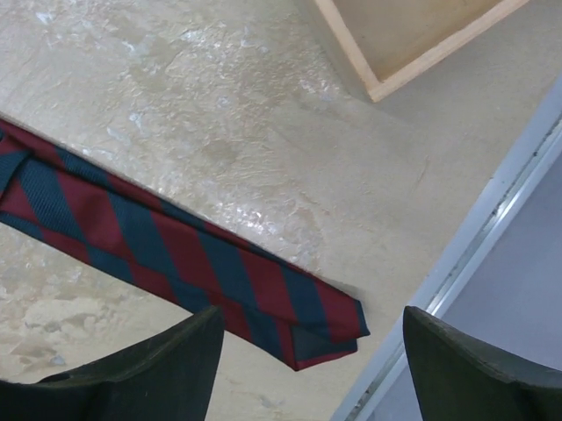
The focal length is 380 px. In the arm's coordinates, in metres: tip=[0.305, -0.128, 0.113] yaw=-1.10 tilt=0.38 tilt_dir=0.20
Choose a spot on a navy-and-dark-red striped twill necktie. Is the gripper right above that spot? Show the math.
Navy-and-dark-red striped twill necktie: at (17, 179)
Where the gripper would land: (294, 213)
Offset right in the image ≈ -0.152 m
Offset up in the image ≈ 0.029 m
Image right, in the arm's axes = (cos(yaw), sin(yaw)) = (cos(-1.10), sin(-1.10)) = (0.454, -0.891)
Image up, in the arm's axes = (-sin(yaw), cos(yaw)) = (0.891, 0.454)
Move = offset right × image right + offset up × image up = -0.152 × (0.454, -0.891) + 0.029 × (0.891, 0.454) = (-0.043, 0.149) m
New position = tip + move = (0.305, -0.128) + (-0.043, 0.149) = (0.262, 0.021) m
Length of the move = √((-0.043)² + 0.149²) = 0.155 m
Lined up (within 0.02 m)? 0.155 ≥ 0.02, so no
